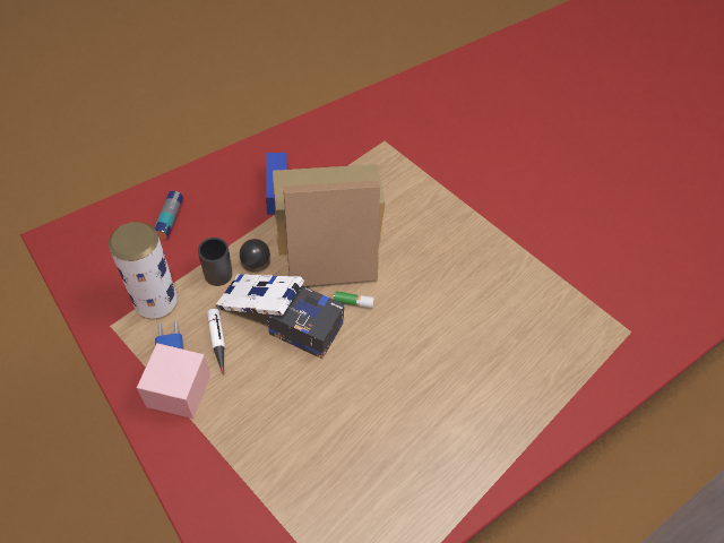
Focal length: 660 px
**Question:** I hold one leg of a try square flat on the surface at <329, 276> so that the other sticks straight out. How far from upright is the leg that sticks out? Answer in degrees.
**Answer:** 67

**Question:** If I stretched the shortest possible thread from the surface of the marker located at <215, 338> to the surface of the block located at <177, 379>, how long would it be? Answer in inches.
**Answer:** 0.5

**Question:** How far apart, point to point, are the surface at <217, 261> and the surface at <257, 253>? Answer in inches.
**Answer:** 2.2

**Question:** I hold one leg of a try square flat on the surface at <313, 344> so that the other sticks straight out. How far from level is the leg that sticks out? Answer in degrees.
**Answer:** 0

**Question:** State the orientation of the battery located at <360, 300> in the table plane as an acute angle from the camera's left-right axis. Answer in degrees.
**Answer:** 9

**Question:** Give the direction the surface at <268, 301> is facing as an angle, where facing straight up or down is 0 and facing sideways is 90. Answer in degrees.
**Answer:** 33

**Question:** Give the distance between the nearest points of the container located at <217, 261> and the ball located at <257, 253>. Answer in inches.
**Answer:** 0.5

